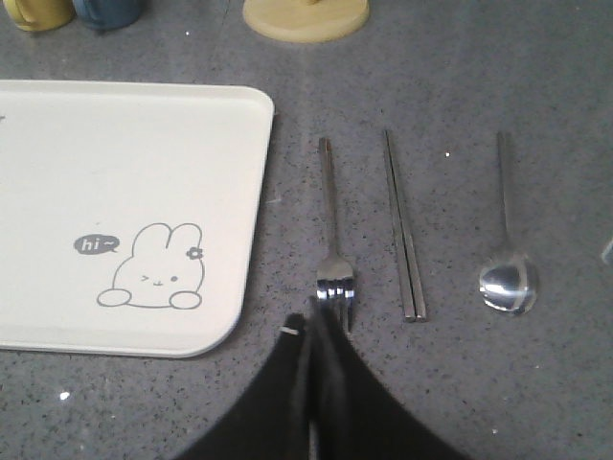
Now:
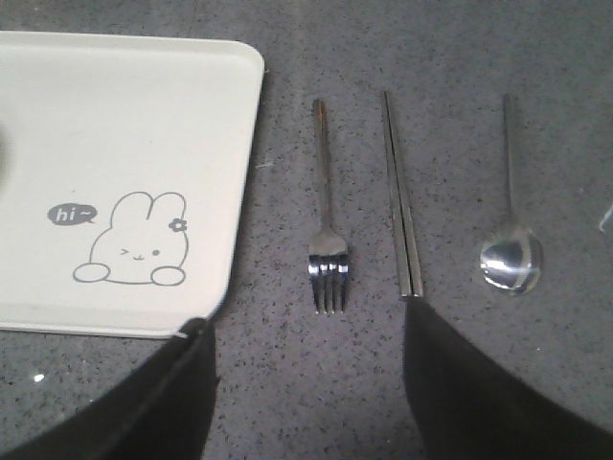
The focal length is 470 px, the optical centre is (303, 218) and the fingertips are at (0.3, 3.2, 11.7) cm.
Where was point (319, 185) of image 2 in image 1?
[326, 215]
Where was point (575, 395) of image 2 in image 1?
[573, 410]
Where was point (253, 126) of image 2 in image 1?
[264, 162]
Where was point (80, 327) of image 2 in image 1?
[104, 347]
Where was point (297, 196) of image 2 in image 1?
[305, 226]
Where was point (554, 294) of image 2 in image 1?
[550, 315]
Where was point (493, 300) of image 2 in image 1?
[493, 321]
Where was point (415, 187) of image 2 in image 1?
[416, 216]
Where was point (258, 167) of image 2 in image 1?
[268, 199]
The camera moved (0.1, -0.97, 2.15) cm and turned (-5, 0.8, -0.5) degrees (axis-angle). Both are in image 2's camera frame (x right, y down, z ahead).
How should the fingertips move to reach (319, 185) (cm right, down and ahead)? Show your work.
Same point in image 1: (326, 215)
Lens distortion: small
Corrected for the turn = (326, 215) rotated by (5, -0.8, 0.5) degrees = (320, 174)
Shift in y = 174 - 185 = -11 px
Pixels from centre = 174 - 218 = -44 px
Depth = (focal length · move down - pixels from centre · move ahead) / shift = (470 · (-0.97) - (-44) · 2.15) / (-11) = (-455.9 - (-94.6)) / (-11) = -361.3 / (-11) = 32.8 cm
Right of the camera = (x - centre x) · depth / focal length = (319 - 303) · 32.8 / 470 = 1.1 cm
Down from the camera = (y - centre y) · depth / focal length = (185 - 218) · 32.8 / 470 = -2.3 cm
Offset = (right, down, depth) - fingertips = (1.1, -2.3, 32.8) - (0.3, 3.2, 11.7) = (0.8, -5.5, 21.1) cm
Between the fingers? no
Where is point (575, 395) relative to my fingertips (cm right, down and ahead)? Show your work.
Same point in image 1: (573, 410)
Lens distortion: small
Corrected for the turn = (573, 410) rotated by (5, -0.8, 0.5) degrees = (555, 365)
Shift in y = 365 - 395 = -30 px
Pixels from centre = 365 - 218 = 147 px
Depth = (focal length · move down - pixels from centre · move ahead) / shift = (470 · (-0.97) - 147 · 2.15) / (-30) = (-455.9 - 316.05) / (-30) = -771.95 / (-30) = 25.7 cm
Right of the camera ≈ 14.7 cm
Down from the camera ≈ 9.5 cm
Offset = (right, down, depth) - fingertips = (14.7, 9.5, 25.7) - (0.3, 3.2, 11.7) = (14.4, 6.3, 14.0) cm
Between the fingers? no
